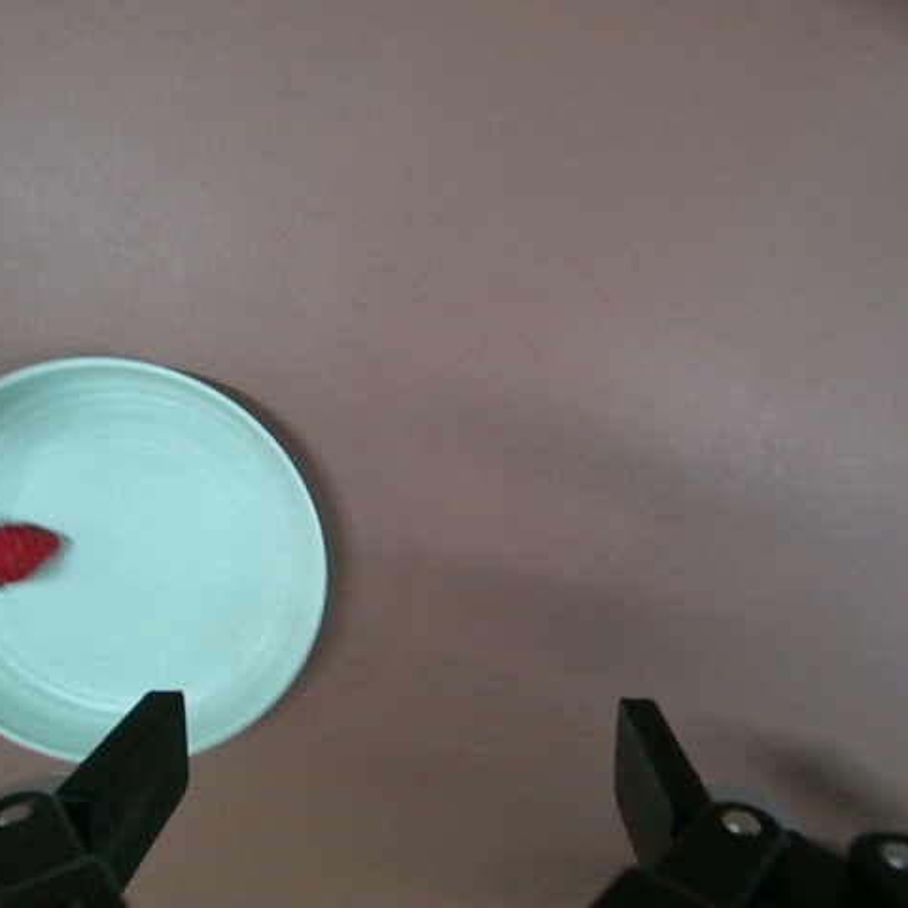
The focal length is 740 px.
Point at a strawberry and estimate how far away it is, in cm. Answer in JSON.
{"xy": [8, 553], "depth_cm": 33.8}
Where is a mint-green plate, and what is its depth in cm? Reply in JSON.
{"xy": [184, 585], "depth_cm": 36.7}
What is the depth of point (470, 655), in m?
0.39
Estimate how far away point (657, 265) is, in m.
0.37
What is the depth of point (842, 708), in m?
0.42
